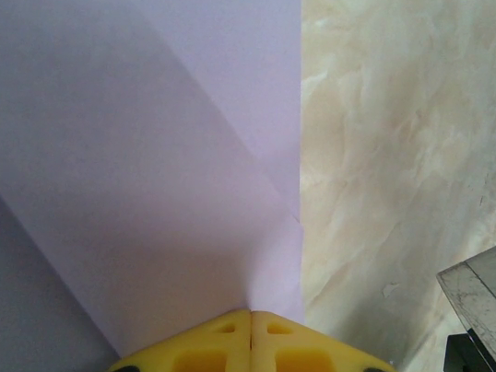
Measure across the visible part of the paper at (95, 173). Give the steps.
True span ≈ 4.1 cm
Endpoints: (25, 226), (210, 89)
Span in the image = sqrt((210 - 25)^2 + (226 - 89)^2) = 230 px
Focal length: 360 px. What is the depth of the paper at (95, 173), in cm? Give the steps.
Depth = focal length * true span / span in the image = 360 * 4.1 / 230 = 6.4 cm
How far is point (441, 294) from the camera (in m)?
0.208
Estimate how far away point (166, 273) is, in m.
0.075
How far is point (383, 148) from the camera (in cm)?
12.4
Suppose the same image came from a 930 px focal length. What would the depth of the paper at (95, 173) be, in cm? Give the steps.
Depth = focal length * true span / span in the image = 930 * 4.1 / 230 = 16.6 cm
